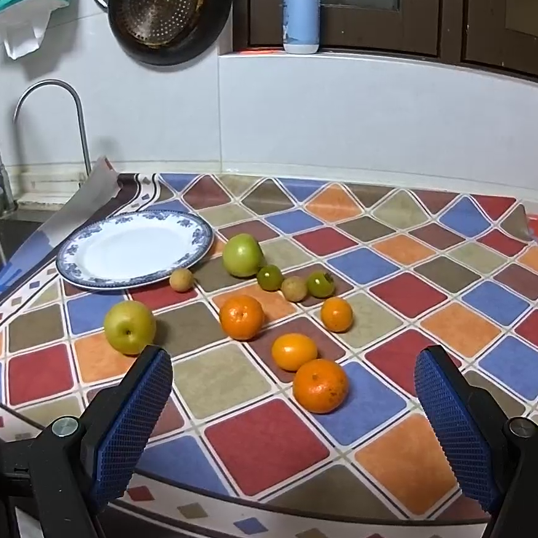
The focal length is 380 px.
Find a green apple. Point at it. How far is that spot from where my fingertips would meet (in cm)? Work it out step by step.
Where the fingertips would meet: pixel (296, 348), depth ≈ 12.9 cm
Green apple: pixel (243, 255), depth ≈ 41.4 cm
Forward = object depth − fingertip depth = 41.4 − 12.9 = 28.5 cm
Right of the fingertips ≈ -5.5 cm
Down from the fingertips ≈ -2.4 cm
Straight-line distance = √(forward² + right² + down²) = √(28.5² + (-5.5)² + (-2.4)²) = 29.1 cm
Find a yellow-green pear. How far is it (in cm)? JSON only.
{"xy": [130, 327], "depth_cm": 29.8}
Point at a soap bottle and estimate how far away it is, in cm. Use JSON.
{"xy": [302, 6], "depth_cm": 51.0}
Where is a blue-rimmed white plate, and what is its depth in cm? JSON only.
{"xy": [134, 250], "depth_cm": 48.0}
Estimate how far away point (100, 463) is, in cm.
6.3
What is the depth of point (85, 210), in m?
0.573
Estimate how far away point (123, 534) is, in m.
0.164
